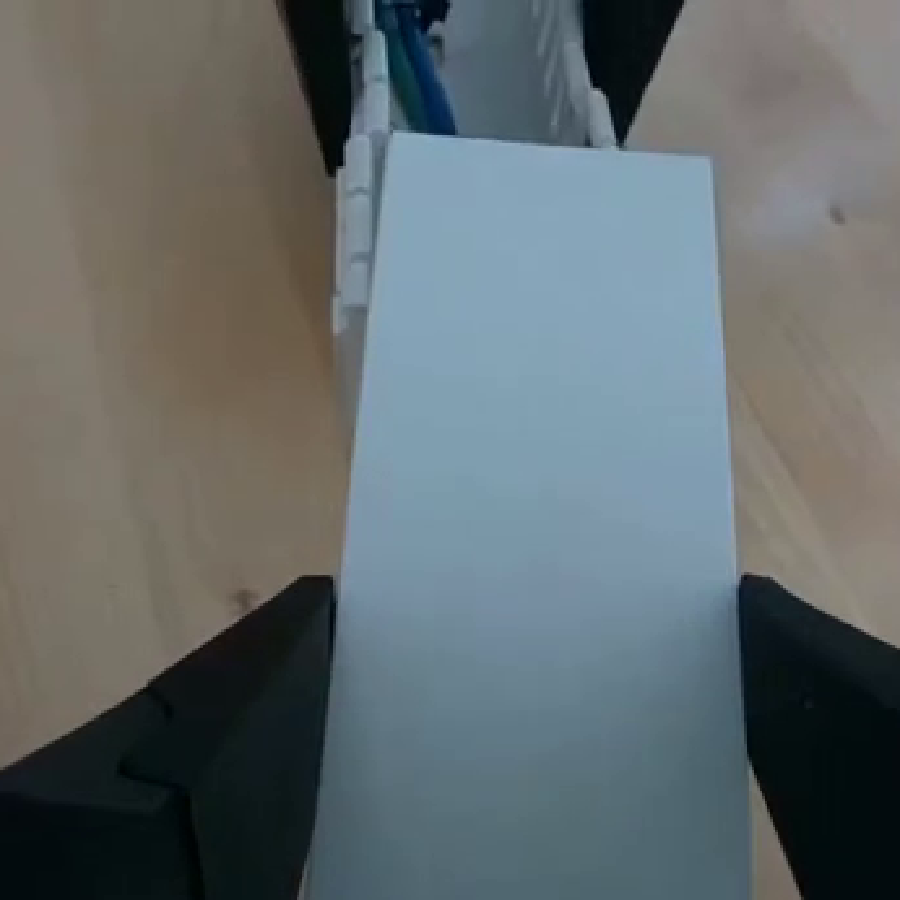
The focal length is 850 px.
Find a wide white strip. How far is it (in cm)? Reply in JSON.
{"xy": [534, 784], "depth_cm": 9.9}
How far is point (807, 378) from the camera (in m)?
0.20
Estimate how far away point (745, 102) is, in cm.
25.1
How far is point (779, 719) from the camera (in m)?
0.09
